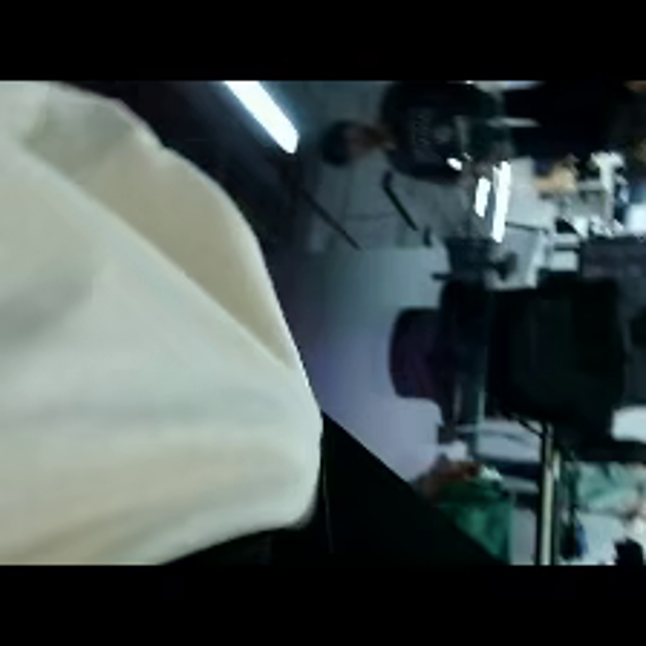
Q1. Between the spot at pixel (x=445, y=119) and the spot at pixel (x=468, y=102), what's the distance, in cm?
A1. ~10.6 cm

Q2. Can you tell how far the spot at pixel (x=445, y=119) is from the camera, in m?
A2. ~1.032 m

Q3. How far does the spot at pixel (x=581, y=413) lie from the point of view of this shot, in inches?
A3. ~77.5 in

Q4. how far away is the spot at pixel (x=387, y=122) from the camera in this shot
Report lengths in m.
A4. ~0.810 m

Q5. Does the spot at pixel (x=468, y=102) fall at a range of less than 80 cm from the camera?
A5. No

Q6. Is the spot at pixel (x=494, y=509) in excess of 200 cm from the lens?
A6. No

